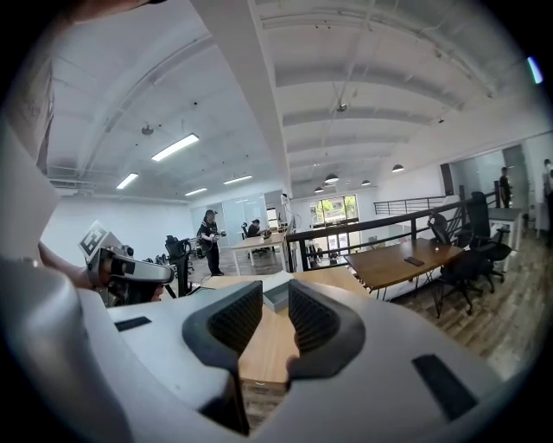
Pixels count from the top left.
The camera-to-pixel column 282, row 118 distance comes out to 10 ft.
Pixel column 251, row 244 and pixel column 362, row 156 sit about 18 ft from each other.
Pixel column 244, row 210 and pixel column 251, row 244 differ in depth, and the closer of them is pixel column 251, row 244.
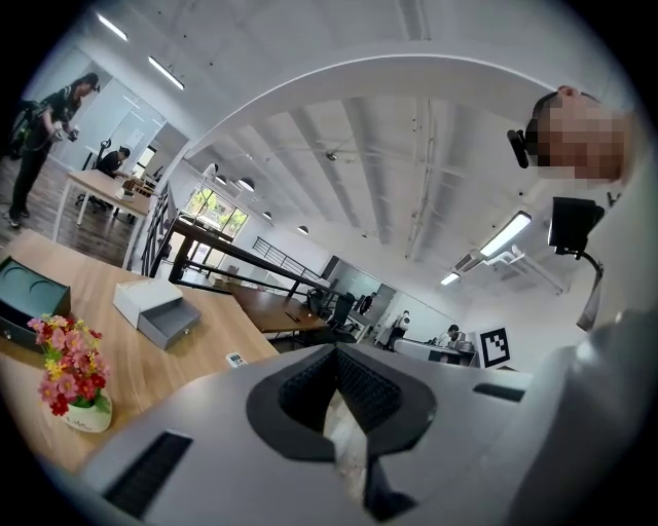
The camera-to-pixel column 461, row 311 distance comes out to 14 ft.
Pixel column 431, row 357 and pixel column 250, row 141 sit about 18 ft from each other.
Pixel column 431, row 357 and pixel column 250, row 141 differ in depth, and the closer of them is pixel column 431, row 357.
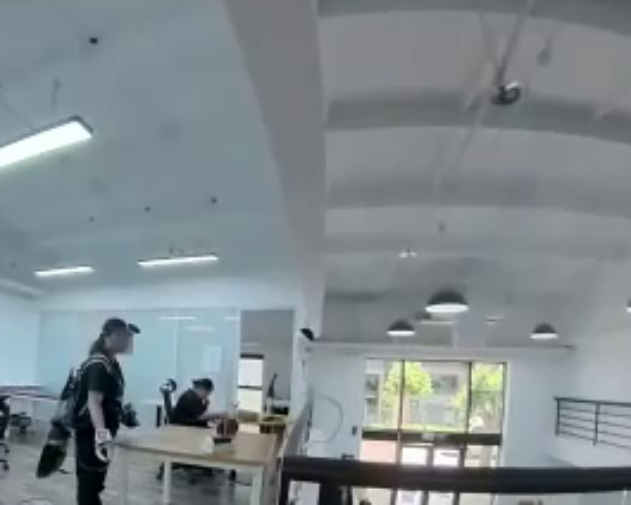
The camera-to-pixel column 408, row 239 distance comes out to 18 ft.
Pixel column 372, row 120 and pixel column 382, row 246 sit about 8 ft from each other.
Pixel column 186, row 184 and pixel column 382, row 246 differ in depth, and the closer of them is pixel column 186, row 184.
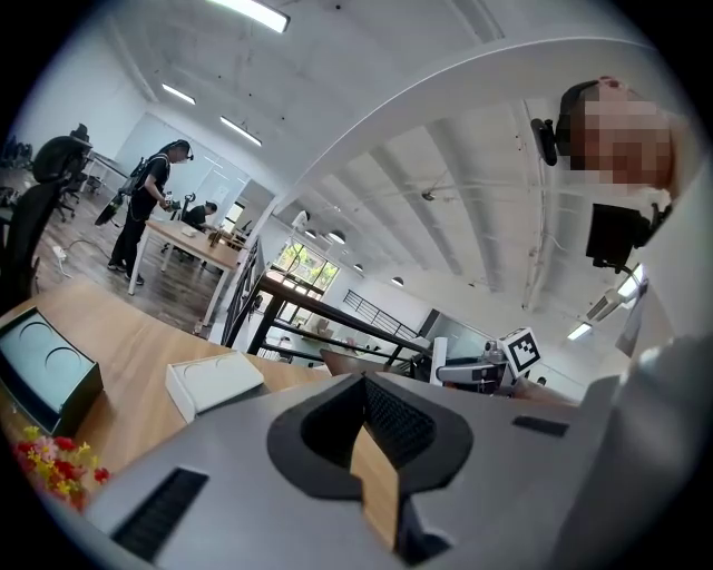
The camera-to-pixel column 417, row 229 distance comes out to 14 ft.
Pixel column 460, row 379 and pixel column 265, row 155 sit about 18 ft from each other.
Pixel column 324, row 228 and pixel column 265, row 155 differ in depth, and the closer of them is pixel column 265, row 155.
